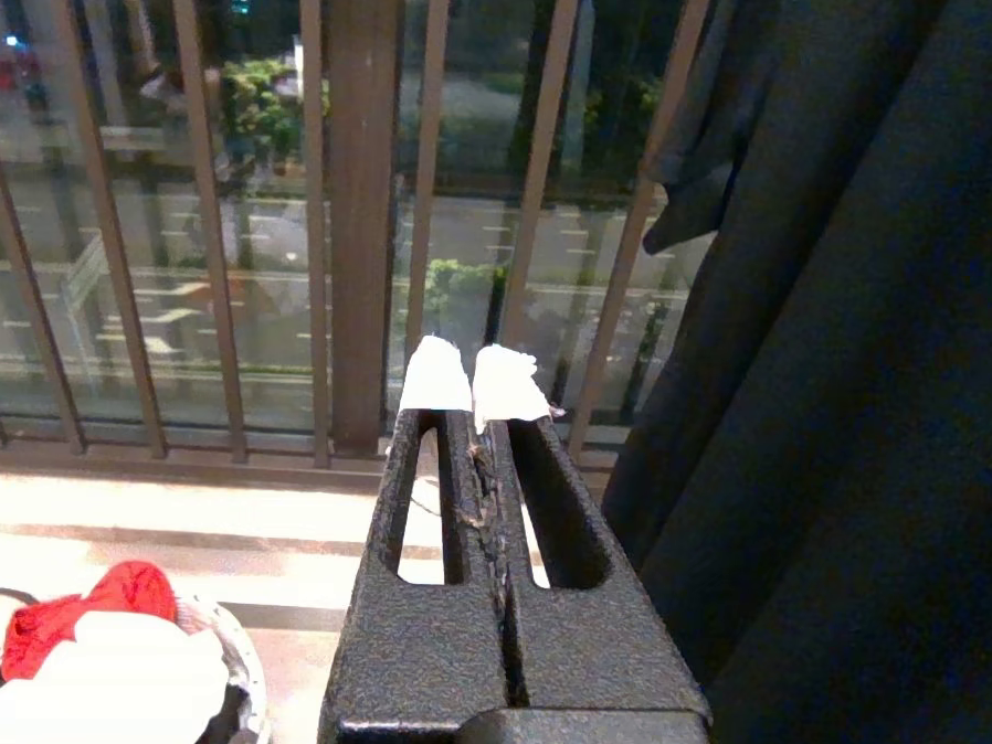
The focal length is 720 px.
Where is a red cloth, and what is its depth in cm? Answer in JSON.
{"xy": [75, 606], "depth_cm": 87.9}
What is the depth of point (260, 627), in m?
1.26
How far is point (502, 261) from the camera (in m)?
0.90
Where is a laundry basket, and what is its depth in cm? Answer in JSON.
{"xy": [244, 679], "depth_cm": 86.4}
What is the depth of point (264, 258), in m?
0.93
